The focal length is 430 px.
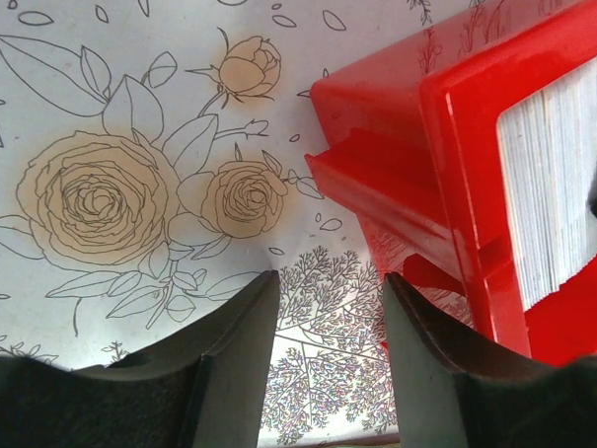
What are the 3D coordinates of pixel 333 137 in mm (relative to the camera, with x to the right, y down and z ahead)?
(11, -27, 135)

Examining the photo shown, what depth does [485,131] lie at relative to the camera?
0.065m

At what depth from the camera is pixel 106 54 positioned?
0.368 ft

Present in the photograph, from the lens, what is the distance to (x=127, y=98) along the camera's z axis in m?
0.117

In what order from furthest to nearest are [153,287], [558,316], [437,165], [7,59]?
1. [558,316]
2. [153,287]
3. [7,59]
4. [437,165]

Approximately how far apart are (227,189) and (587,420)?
0.379 ft

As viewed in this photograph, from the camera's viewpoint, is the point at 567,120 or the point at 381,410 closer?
the point at 567,120

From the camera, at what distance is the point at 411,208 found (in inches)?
3.54

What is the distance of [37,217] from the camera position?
11.9cm

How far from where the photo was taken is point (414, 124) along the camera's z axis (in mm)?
88

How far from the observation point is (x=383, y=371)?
0.628 ft

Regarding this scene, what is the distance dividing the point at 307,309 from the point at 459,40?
0.105 metres

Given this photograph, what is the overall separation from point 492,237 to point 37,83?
111 mm

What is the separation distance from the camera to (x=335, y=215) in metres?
0.154

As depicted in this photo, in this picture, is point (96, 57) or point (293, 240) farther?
point (293, 240)

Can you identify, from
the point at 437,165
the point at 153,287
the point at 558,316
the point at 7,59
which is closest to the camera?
the point at 437,165

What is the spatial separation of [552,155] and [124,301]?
0.124m

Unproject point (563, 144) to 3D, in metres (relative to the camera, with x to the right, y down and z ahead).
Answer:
(0.055, -0.017, 0.083)

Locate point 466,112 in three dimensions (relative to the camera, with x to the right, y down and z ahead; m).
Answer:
(0.026, -0.017, 0.063)

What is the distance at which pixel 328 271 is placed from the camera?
0.161m

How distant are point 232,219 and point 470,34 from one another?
0.091m

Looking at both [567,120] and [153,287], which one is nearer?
[567,120]

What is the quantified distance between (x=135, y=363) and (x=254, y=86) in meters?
0.085
